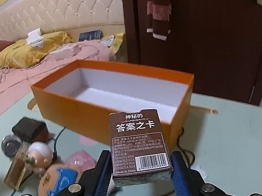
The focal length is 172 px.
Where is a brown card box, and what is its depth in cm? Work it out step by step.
Location: (138, 145)
Endpoints: (110, 150), (165, 144)
Span in pixels = sqrt((165 - 110)^2 + (150 - 144)^2) = 55 px
Physical span: about 3.6 cm
Distance from the camera = focal length * physical span / span in pixels = 172 * 3.6 / 55 = 11.3 cm
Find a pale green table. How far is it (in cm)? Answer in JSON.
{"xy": [237, 137], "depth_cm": 22.8}
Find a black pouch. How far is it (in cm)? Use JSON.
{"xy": [30, 130], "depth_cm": 21.3}
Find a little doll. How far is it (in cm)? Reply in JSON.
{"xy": [40, 153], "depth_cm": 17.8}
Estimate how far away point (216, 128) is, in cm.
24.7
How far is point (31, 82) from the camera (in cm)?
61.5
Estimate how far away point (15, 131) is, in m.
0.216
